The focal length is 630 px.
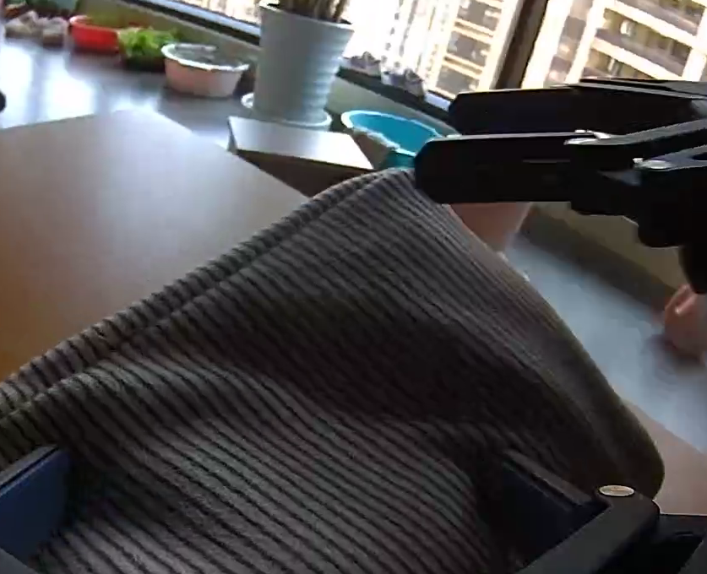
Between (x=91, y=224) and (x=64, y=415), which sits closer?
(x=64, y=415)

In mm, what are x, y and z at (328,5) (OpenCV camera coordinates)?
(-63, -906, 1900)

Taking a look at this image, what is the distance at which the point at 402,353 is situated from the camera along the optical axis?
157 mm

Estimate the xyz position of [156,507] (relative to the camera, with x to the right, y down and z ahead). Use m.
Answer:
(-0.042, 0.048, 0.126)

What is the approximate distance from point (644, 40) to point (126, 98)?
175.9 centimetres

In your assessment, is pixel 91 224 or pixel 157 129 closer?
pixel 91 224

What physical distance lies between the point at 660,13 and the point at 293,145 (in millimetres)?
1267

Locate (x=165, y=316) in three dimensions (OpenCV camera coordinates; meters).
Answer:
(-0.048, 0.008, 0.157)

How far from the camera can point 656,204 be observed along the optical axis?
0.136m

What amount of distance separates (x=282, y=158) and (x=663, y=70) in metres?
1.288

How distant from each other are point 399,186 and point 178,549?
118mm

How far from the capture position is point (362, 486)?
139 mm

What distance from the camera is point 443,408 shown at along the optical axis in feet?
0.495

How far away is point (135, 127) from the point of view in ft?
1.467

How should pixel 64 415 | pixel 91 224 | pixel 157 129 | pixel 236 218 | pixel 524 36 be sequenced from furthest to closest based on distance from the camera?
1. pixel 524 36
2. pixel 157 129
3. pixel 236 218
4. pixel 91 224
5. pixel 64 415

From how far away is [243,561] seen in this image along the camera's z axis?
0.122 metres

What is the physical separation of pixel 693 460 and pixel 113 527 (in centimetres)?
29.6

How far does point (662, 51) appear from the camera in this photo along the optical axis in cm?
174.4

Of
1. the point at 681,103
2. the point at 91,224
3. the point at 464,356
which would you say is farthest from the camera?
the point at 91,224

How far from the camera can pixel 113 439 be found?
13.2cm

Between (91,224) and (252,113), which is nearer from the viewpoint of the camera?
(91,224)

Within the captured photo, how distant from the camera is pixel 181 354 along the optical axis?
152mm

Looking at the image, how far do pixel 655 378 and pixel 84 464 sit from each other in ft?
5.371
